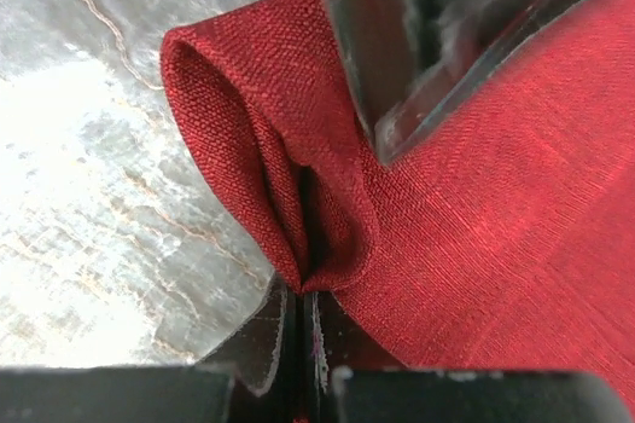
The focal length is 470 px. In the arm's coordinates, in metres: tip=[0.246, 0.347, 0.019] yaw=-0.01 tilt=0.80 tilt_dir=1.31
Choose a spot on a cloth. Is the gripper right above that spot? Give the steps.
Cloth: at (529, 241)
Where the gripper would land: (297, 277)
Error right in the image ~ 0.087 m
Error up in the image ~ 0.008 m
Image right, in the arm's axes = (cos(yaw), sin(yaw)) = (cos(-0.01), sin(-0.01)) = (1.000, -0.010)
Image up, in the arm's axes = (-sin(yaw), cos(yaw)) = (0.010, 1.000)
Move = error right * image right + error up * image up = 0.087 * (1.000, -0.010) + 0.008 * (0.010, 1.000) = (0.087, 0.007) m
Goal = tip + move = (0.246, 0.347) + (0.087, 0.007) = (0.333, 0.354) m
Length of the move = sqrt(0.087**2 + 0.007**2) = 0.087 m
Lined up (within 0.02 m)? 0.087 >= 0.02, so no
